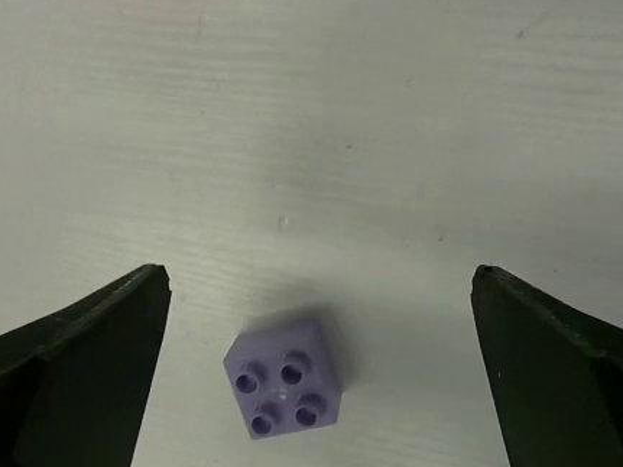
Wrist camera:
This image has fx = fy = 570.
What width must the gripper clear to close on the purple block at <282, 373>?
Best guess: 3.6 cm.

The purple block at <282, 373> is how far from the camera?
It's about 18.8 cm away.

